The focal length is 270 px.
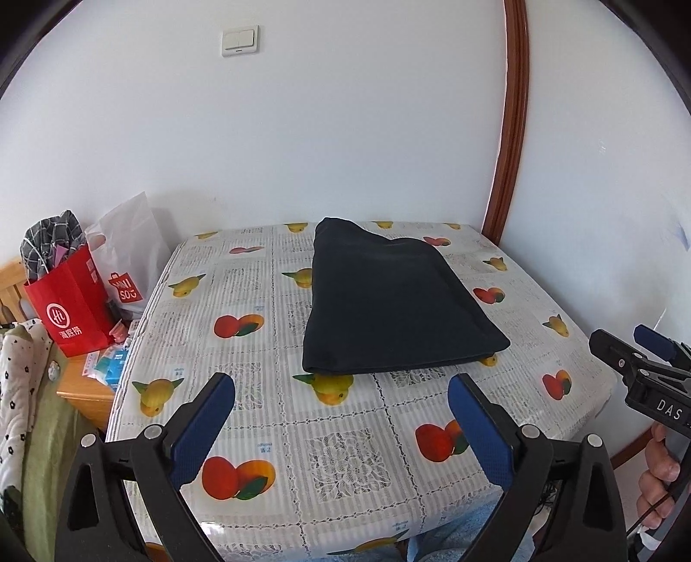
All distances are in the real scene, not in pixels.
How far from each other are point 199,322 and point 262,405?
193 millimetres

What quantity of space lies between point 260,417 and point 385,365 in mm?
164

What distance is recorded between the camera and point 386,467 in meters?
0.24

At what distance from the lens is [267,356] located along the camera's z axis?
0.36 metres

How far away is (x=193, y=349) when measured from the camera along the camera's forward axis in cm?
35.1

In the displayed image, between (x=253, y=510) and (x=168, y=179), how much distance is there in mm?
704

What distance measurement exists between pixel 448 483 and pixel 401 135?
0.74 metres

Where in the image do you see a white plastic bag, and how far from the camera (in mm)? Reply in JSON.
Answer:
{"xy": [130, 260], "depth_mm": 493}

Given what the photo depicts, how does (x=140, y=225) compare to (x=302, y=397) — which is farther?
(x=140, y=225)

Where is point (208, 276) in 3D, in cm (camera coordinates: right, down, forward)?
(-26.5, -4.9, 49.0)

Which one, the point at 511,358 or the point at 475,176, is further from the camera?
the point at 475,176

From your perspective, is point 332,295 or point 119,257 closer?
point 332,295

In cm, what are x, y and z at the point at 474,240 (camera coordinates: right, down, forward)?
(40.2, -17.9, 71.1)

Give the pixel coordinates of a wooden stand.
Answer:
(82,389)

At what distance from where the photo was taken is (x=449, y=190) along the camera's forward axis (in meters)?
0.72

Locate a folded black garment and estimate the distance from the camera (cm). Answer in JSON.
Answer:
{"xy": [389, 303], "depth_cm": 36.4}

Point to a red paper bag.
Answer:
(69,298)

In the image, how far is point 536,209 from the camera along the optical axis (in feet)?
2.04

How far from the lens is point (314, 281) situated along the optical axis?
41.4 centimetres

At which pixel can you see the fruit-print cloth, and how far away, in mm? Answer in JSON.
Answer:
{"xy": [242, 415], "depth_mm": 280}

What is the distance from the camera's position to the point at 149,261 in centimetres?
54.3

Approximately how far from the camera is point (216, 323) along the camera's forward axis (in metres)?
0.40
